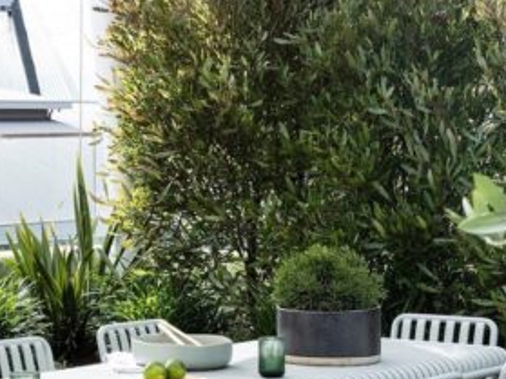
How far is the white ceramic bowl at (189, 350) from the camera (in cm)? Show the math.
Endpoints: (132, 350), (232, 354)
Physical span ≈ 33.3 cm
Span in pixels = √((232 - 132)² + (354 - 350)²) = 100 px
Focal length ≈ 1670 px
Distance = focal length · physical span / span in pixels = 1670 · 33.3 / 100 = 556.1 cm
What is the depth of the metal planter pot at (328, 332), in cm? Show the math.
Endpoints: (277, 335), (381, 334)
Physical span ≈ 36.1 cm
Span in pixels = √((381 - 277)² + (335 - 334)²) = 104 px
Distance = focal length · physical span / span in pixels = 1670 · 36.1 / 104 = 579.7 cm
